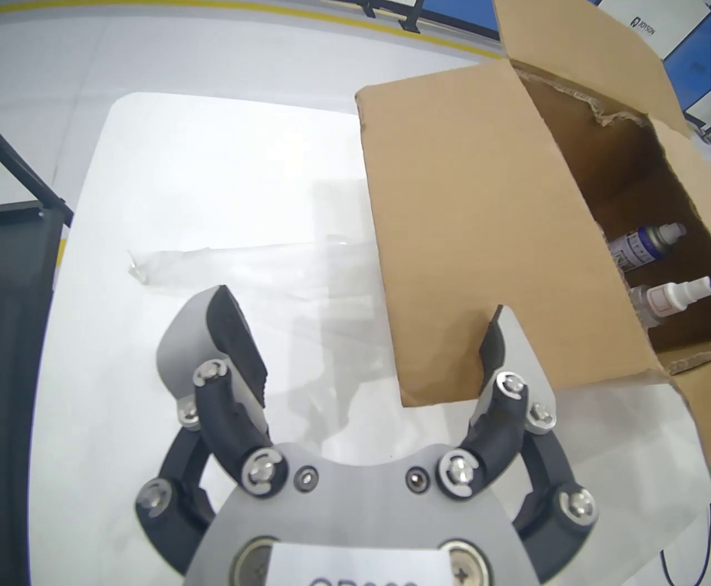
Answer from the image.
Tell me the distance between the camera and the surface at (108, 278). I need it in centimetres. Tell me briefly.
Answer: Looks like 21.4 centimetres.
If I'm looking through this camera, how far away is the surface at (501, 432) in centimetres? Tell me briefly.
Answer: Approximately 6.9 centimetres.
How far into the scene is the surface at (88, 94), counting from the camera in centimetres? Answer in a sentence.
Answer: The surface at (88, 94) sits about 96.7 centimetres away.
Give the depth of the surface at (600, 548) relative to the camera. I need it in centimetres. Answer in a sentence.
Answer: The camera is 23.1 centimetres from the surface at (600, 548).
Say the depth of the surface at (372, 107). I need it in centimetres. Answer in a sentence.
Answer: I'd say 18.5 centimetres.
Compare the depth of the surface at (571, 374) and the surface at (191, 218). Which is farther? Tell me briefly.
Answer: Probably the surface at (191, 218).
